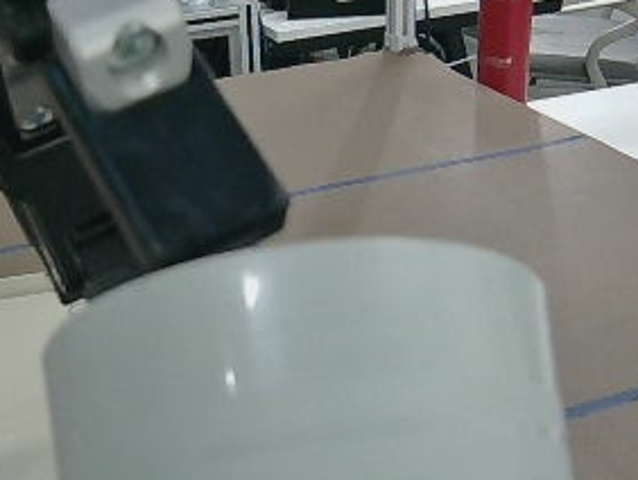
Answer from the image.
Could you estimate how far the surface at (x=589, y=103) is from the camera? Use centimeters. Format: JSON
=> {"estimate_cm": 152.2}
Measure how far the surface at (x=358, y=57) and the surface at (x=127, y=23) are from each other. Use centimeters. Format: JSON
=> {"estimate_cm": 122.1}
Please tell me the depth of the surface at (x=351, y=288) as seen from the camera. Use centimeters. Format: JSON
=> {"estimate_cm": 13.6}
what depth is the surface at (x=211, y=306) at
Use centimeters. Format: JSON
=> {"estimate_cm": 13.7}
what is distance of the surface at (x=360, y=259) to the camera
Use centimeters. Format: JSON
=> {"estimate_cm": 13.9}
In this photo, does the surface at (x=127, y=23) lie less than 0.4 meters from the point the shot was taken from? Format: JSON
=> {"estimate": true}
